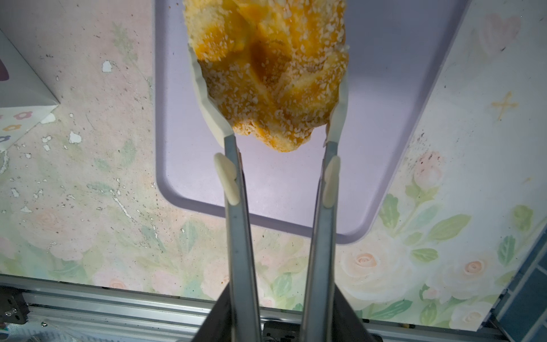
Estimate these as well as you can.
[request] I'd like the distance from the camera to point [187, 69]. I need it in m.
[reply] Looks like 0.200 metres.
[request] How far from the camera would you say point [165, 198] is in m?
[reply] The depth is 0.237 metres.
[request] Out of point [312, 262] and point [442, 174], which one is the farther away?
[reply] Point [442, 174] sits farther back.
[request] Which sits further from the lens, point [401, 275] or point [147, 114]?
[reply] Point [401, 275] is more distant.
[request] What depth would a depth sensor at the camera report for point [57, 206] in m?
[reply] That's 0.265 metres.
